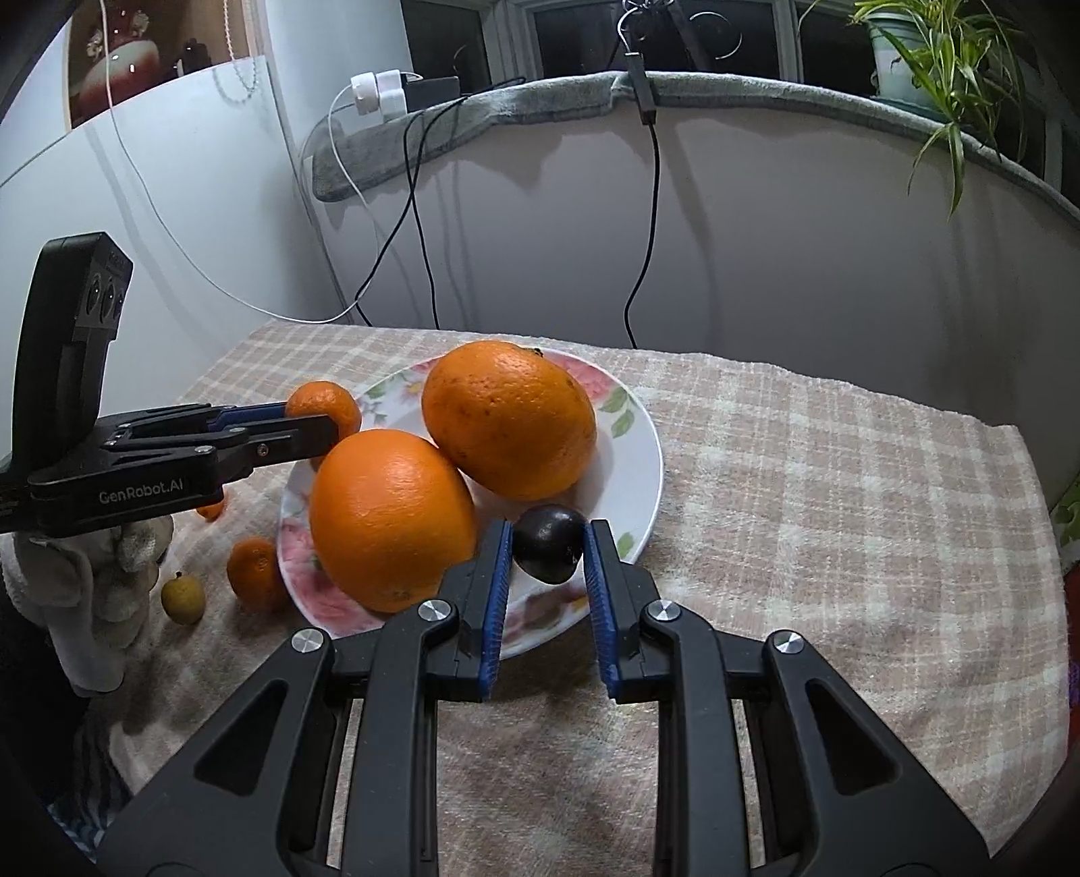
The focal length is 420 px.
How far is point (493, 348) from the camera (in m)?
0.155
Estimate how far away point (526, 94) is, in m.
0.286
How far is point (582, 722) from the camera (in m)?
0.117
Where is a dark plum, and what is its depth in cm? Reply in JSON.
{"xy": [549, 544], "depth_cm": 11.6}
